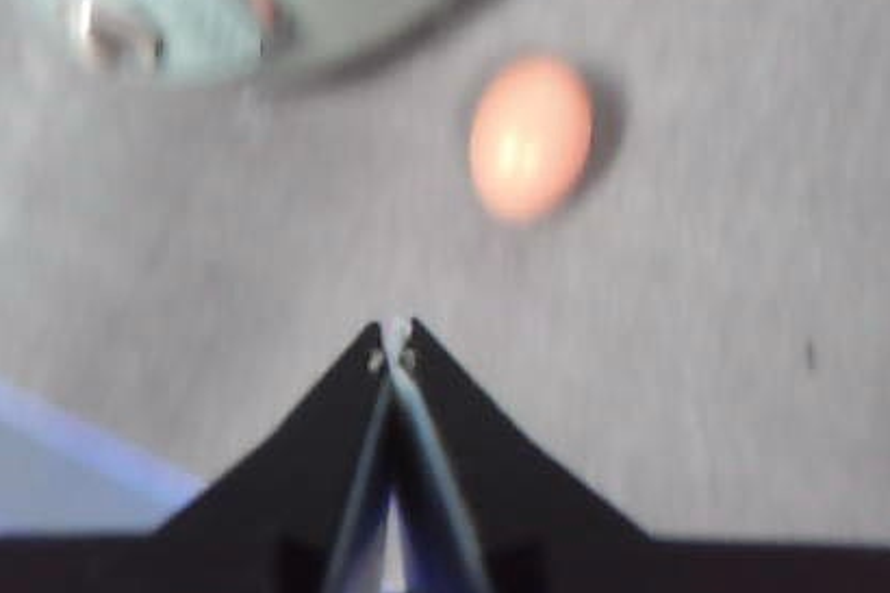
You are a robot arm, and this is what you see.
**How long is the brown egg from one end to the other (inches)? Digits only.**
2.4

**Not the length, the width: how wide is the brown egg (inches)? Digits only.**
1.7

